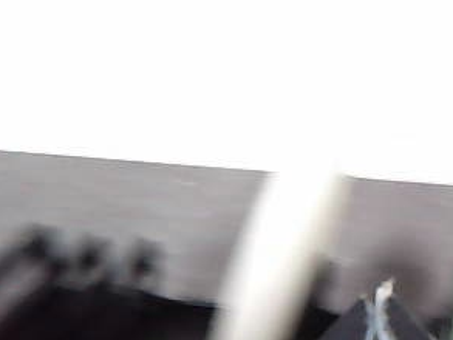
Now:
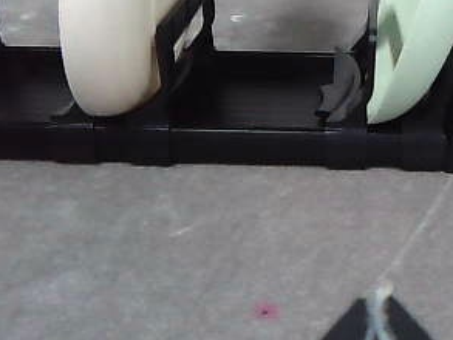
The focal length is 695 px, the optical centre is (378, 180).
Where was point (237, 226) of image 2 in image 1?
out of view
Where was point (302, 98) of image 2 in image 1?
out of view
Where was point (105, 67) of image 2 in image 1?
out of view
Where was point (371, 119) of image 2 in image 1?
out of view
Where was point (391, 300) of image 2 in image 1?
on the gripper
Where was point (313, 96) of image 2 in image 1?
out of view
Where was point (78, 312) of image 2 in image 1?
out of view
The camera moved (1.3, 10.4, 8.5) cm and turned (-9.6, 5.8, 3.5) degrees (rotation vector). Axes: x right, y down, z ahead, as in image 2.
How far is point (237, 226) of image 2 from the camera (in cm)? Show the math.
Match in image 1: out of view, so can't triangulate
Depth ≈ 34.8 cm
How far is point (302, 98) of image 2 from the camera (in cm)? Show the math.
Match in image 1: out of view, so can't triangulate
Depth ≈ 45.4 cm
